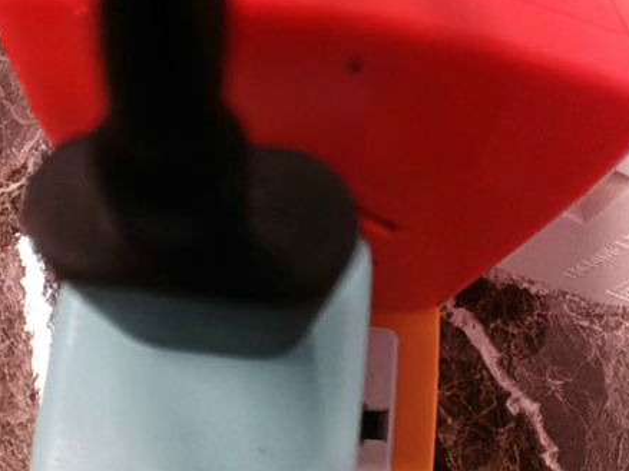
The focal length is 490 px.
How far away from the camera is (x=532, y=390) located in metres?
0.112

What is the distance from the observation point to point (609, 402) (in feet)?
0.369

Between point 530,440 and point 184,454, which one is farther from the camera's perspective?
point 530,440

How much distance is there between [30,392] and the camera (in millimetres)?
100

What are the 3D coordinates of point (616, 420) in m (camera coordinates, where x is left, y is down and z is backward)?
(-0.083, 0.050, -0.111)

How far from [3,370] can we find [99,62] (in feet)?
0.338

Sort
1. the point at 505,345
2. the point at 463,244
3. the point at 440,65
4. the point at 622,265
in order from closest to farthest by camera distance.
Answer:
the point at 440,65
the point at 463,244
the point at 622,265
the point at 505,345

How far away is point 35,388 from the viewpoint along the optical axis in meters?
0.100

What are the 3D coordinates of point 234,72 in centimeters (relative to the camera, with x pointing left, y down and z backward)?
(0.5, -1.1, -3.2)

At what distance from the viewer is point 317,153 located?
41 mm

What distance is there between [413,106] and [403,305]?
51 mm

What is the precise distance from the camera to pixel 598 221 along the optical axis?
7.8cm

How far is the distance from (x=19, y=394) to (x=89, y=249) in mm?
95

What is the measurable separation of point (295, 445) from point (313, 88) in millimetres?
27

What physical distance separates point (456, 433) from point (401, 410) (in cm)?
3.8

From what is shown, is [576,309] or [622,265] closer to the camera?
[622,265]

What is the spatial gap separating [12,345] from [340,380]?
0.330ft

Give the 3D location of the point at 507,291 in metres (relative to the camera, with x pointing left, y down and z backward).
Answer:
(-0.051, 0.015, -0.122)

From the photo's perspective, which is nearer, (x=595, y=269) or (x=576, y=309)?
(x=595, y=269)

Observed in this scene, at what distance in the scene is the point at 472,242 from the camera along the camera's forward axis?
5.6cm

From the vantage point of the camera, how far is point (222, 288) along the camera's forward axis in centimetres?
3.2

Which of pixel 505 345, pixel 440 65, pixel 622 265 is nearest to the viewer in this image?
pixel 440 65

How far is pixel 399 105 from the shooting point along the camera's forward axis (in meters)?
0.035
